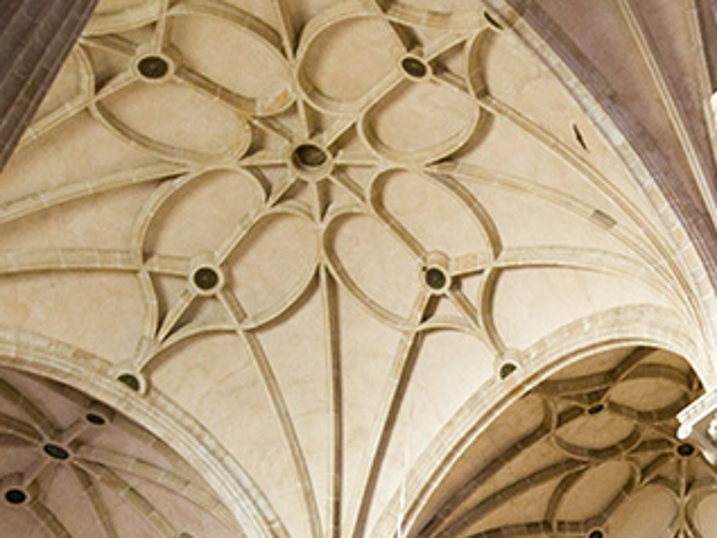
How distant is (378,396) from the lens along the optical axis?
1411 centimetres

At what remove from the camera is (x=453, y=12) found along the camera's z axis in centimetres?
1123

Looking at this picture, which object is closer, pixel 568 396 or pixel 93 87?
pixel 93 87

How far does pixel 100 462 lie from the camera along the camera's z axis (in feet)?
50.8

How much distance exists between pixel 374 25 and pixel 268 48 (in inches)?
43.4

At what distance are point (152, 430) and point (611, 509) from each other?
649 cm

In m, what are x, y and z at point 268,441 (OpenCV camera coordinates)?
(-1.10, 2.07, 14.28)

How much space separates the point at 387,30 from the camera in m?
11.6

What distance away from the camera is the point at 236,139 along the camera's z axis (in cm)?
1279

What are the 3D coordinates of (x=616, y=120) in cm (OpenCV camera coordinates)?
(233, -136, 1090)

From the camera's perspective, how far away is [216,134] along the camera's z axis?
1278 cm

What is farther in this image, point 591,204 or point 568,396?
point 568,396

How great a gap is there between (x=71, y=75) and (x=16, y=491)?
21.0 feet

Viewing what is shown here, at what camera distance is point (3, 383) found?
1479 cm

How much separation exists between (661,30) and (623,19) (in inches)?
14.9

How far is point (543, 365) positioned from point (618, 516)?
4538 millimetres

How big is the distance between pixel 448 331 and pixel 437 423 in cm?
109

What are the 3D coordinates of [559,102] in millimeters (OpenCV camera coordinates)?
(1912, -1599, 11427)

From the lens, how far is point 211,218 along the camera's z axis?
13496mm

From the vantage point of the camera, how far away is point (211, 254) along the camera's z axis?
1373 cm
